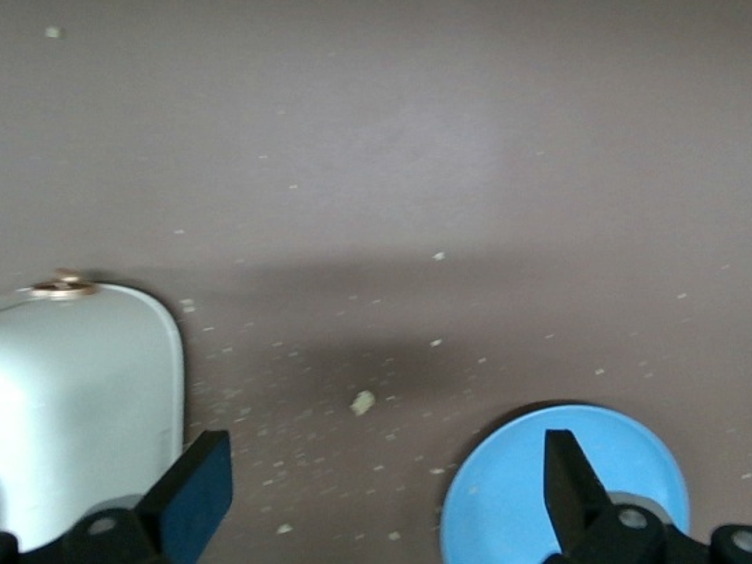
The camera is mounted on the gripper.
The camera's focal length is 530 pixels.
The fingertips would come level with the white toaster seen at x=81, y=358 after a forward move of 12.3 cm.
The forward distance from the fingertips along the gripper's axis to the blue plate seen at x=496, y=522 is 25.3 cm.
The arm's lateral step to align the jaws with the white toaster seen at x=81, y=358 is 17.7 cm left.
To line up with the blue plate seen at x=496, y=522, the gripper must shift right.
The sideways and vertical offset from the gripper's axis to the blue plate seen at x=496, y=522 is 7.0 cm right and 19.1 cm down.
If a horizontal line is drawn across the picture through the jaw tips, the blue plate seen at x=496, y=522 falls below it.
